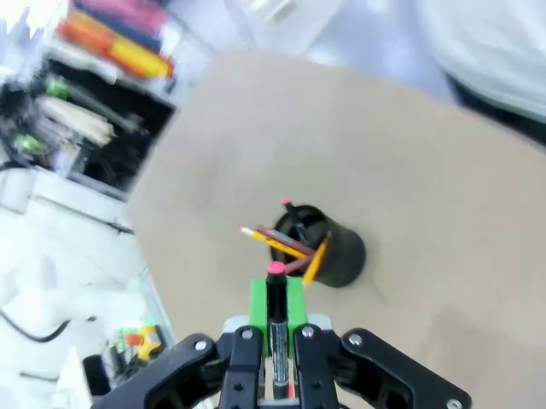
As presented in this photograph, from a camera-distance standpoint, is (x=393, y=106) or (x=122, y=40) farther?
(x=122, y=40)

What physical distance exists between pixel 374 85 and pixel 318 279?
320 mm

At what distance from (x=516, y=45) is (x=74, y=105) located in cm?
188.3

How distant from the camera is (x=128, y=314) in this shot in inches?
33.21

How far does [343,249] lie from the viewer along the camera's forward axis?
0.34m

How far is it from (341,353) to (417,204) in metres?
0.32

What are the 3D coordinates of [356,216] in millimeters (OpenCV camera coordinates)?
(114, 5, 415)

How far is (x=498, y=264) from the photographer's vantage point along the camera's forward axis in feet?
0.91

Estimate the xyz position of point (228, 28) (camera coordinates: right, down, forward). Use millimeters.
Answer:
(-488, -1992, 2932)

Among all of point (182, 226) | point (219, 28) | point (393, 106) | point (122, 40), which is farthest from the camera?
point (219, 28)

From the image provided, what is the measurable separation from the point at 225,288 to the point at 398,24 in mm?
1947

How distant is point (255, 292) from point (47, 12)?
2.08 m

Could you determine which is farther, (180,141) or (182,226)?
(180,141)

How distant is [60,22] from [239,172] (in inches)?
59.68

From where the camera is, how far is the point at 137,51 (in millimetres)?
1460

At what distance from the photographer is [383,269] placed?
1.206 ft

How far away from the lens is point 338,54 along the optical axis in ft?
6.16

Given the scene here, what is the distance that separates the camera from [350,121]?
0.47 metres

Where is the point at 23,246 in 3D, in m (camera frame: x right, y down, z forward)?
(-1.157, 0.160, 1.098)

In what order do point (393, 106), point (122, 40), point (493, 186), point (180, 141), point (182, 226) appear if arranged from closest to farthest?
point (493, 186)
point (393, 106)
point (182, 226)
point (180, 141)
point (122, 40)

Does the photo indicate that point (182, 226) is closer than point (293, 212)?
No

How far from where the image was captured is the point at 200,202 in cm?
65.0

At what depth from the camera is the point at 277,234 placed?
0.36 metres
